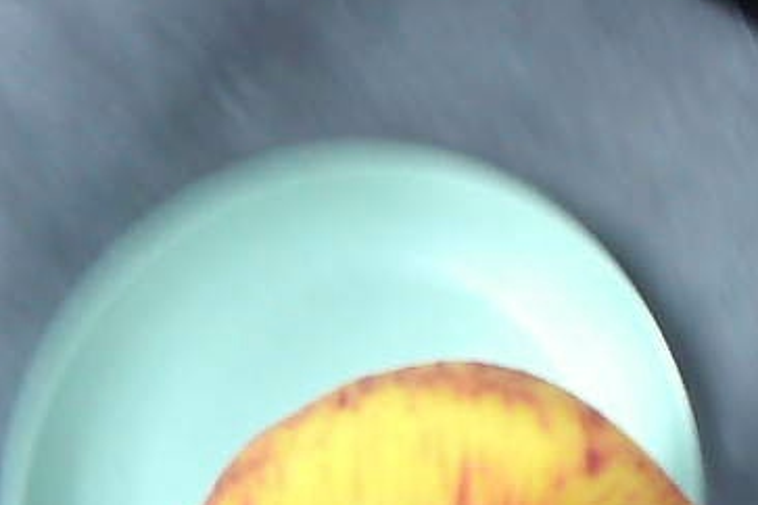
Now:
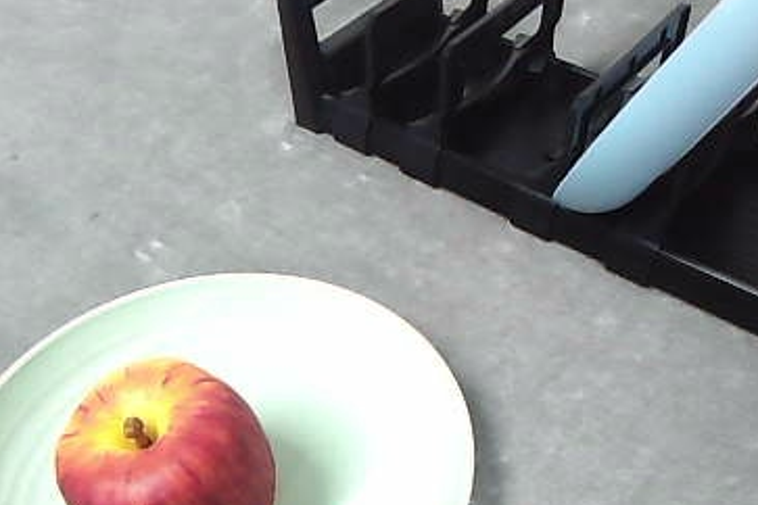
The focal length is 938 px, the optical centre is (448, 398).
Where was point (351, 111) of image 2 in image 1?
out of view
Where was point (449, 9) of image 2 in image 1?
out of view
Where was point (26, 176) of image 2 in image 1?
out of view
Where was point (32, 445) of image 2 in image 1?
[104, 429]
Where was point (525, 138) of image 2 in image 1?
out of view
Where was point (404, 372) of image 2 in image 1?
[591, 320]
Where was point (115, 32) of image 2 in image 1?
out of view
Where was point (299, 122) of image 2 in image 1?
out of view
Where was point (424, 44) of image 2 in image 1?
out of view
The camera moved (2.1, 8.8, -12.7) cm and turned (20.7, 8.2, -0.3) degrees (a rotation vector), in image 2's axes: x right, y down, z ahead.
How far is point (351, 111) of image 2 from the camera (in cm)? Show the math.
In image 1: out of view, so can't triangulate
Estimated depth ~ 49.6 cm
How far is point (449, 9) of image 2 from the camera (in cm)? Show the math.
In image 1: out of view, so can't triangulate
Estimated depth ~ 54.7 cm
